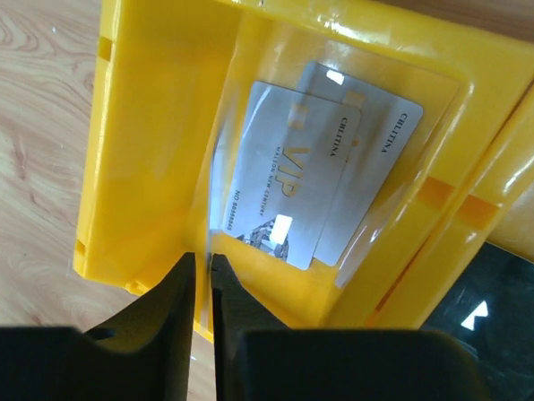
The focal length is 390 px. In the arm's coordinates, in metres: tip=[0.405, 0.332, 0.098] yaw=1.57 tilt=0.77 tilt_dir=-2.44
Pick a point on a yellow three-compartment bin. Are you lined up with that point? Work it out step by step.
Yellow three-compartment bin: pixel (185, 51)
Spot straight below the gripper: (275, 218)
Error right in the picture ≈ -0.021 m
Error up in the picture ≈ 0.078 m
Picture right, in the arm's axes = (cos(yaw), sin(yaw)) = (cos(1.57), sin(1.57)) = (0.001, 1.000)
Picture up, in the arm's axes = (-sin(yaw), cos(yaw)) = (-1.000, 0.001)
Move = error right * picture right + error up * picture up = -0.021 * (0.001, 1.000) + 0.078 * (-1.000, 0.001) = (-0.078, -0.021) m
New position = tip + move = (0.405, 0.332) + (-0.078, -0.021) = (0.327, 0.311) m
Length of the move = sqrt((-0.078)^2 + (-0.021)^2) = 0.081 m
Lined up (within 0.02 m)? 0.081 >= 0.02, so no
